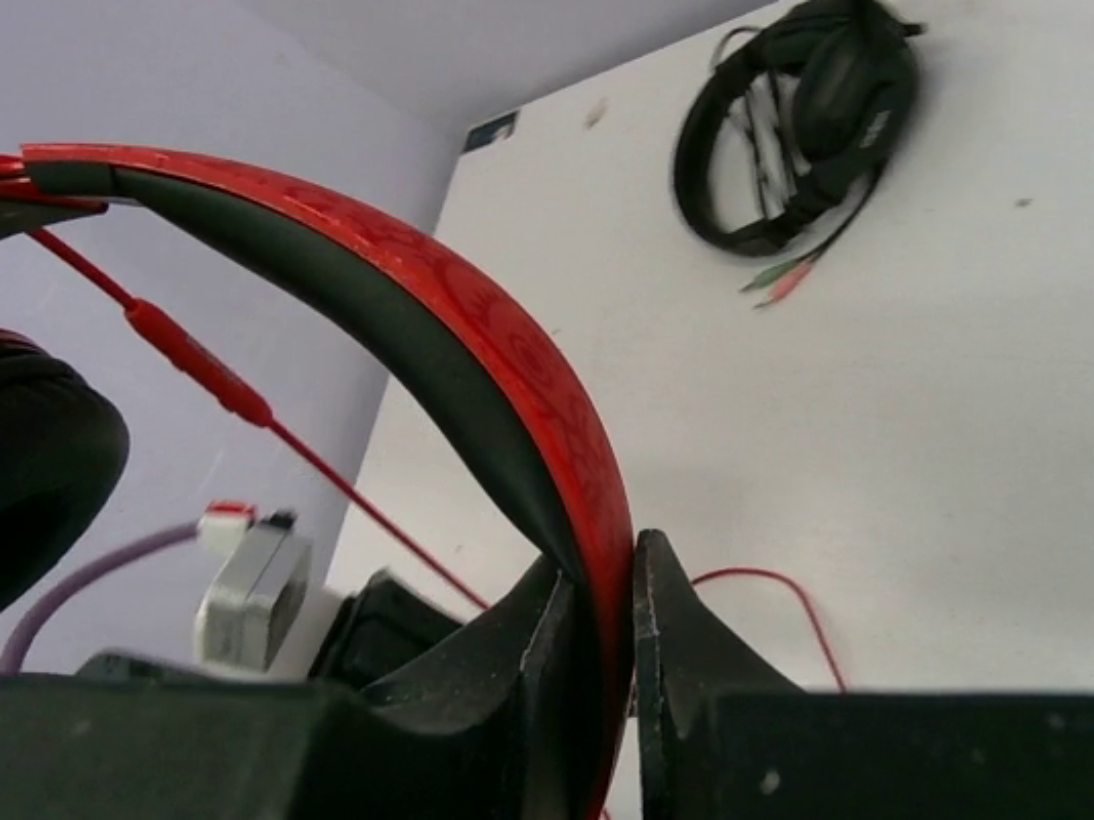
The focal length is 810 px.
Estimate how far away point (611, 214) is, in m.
0.721
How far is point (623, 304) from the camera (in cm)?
67.2
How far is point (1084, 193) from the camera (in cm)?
42.3
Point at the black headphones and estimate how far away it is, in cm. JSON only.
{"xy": [840, 42], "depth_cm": 47.7}
